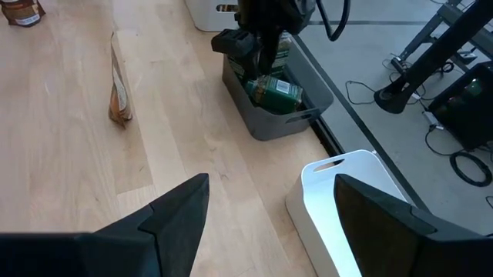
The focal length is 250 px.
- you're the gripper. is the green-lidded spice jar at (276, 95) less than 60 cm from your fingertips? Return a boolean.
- True
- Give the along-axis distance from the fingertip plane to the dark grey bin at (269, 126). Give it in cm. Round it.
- 29 cm
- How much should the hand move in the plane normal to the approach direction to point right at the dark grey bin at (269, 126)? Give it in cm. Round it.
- Right 2 cm / down 6 cm
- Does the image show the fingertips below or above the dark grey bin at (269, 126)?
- Below
